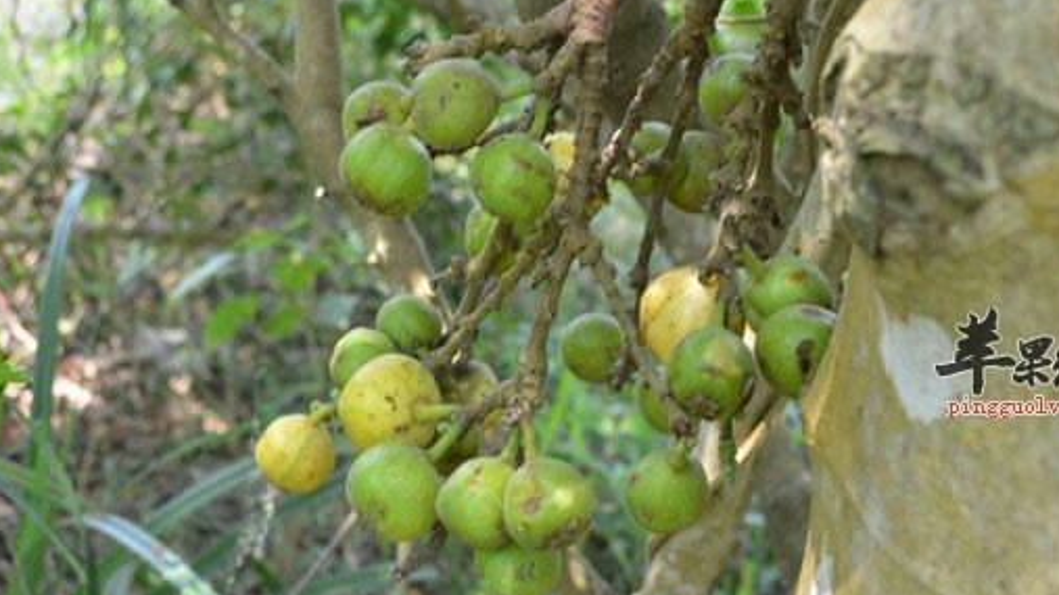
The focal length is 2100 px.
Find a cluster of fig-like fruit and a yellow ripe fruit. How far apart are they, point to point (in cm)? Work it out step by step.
Cluster of fig-like fruit: pixel (431, 399), depth ≈ 63.9 cm
Yellow ripe fruit: pixel (389, 401), depth ≈ 63.4 cm
Offset in the image plane ≈ 1.2 cm
Depth offset = 63.9 - 63.4 = 0.5 cm
Total distance = √(offset in the image plane² + depth offset²) = √(1.2² + 0.5²) = 1.3 cm
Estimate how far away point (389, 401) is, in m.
0.634
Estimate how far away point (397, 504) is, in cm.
62.0
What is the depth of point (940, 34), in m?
0.459
